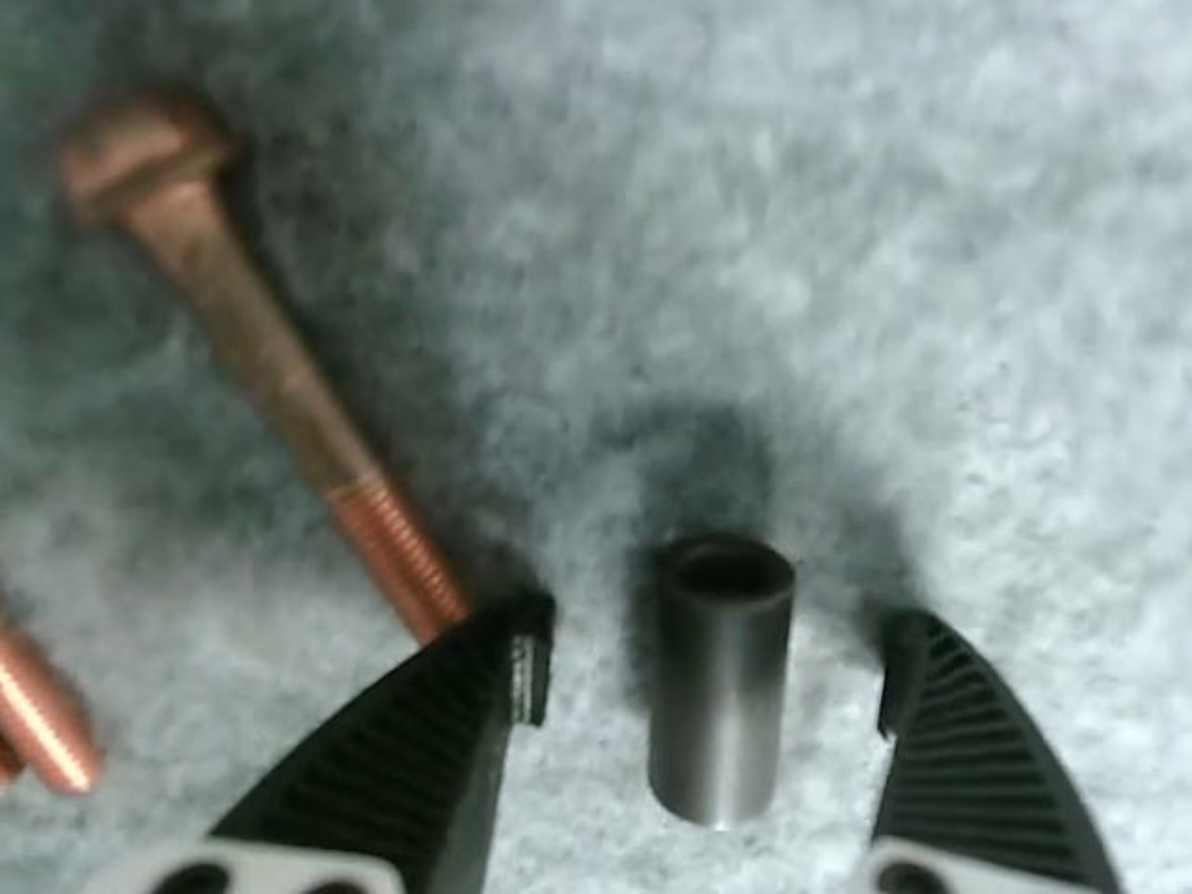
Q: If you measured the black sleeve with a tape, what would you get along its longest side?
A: 4.3cm
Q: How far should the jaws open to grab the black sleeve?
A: 1.9cm
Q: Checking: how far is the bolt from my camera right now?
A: 10.3cm
